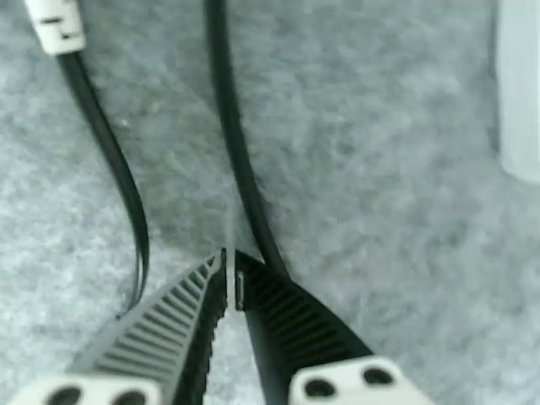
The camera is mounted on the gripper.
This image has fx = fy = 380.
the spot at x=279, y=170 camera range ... 99 mm
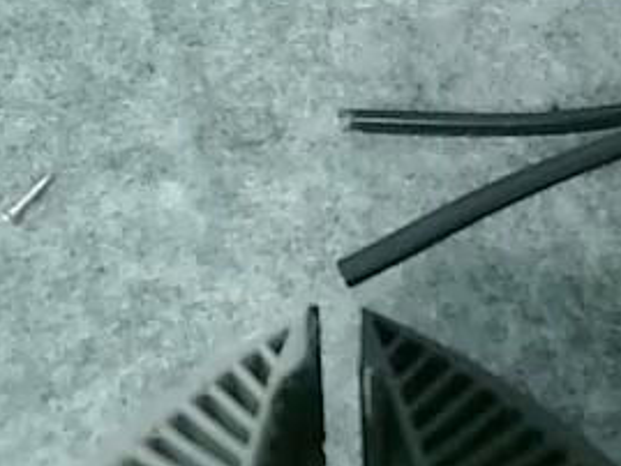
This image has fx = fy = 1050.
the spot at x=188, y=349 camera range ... 134 mm
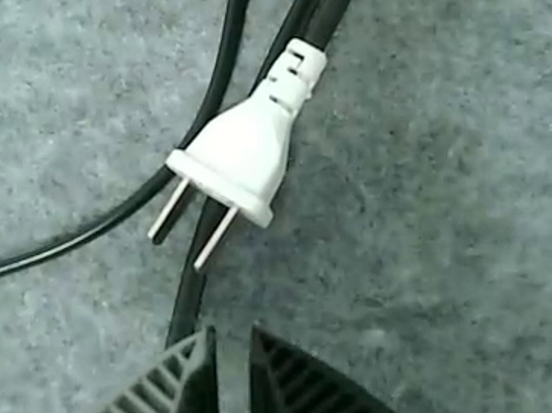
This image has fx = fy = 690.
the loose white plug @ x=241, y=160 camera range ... 121 mm
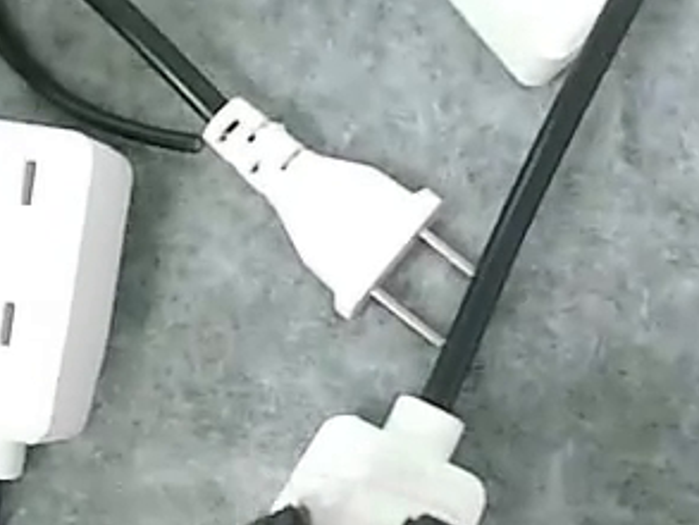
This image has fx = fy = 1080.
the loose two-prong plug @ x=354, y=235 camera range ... 181 mm
